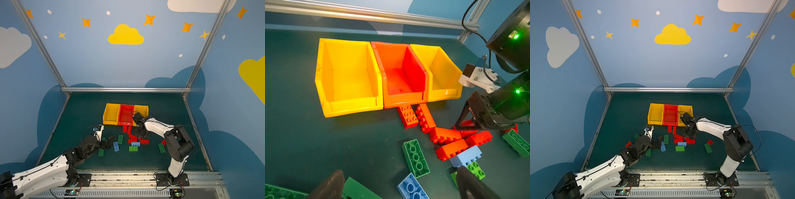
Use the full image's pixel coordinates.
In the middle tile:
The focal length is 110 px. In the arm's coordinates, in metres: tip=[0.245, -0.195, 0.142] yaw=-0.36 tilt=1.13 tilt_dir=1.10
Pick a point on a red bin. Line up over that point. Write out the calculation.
Red bin: at (403, 101)
Where the gripper would land: (379, 187)
Gap right in the picture ≈ 0.038 m
Gap up in the picture ≈ 0.157 m
Picture right, in the arm's axes = (cos(yaw), sin(yaw)) = (cos(-0.36), sin(-0.36)) = (0.936, -0.352)
Picture up, in the arm's axes = (-sin(yaw), cos(yaw)) = (0.352, 0.936)
Move = gap right × picture right + gap up × picture up = 0.038 × (0.936, -0.352) + 0.157 × (0.352, 0.936) = (0.091, 0.134) m
New position = tip + move = (0.245, -0.195) + (0.091, 0.134) = (0.336, -0.061) m
Length of the move = √(0.091² + 0.134²) = 0.162 m
Lined up before moving (within 0.02 m)? 0.162 ≥ 0.02, so no
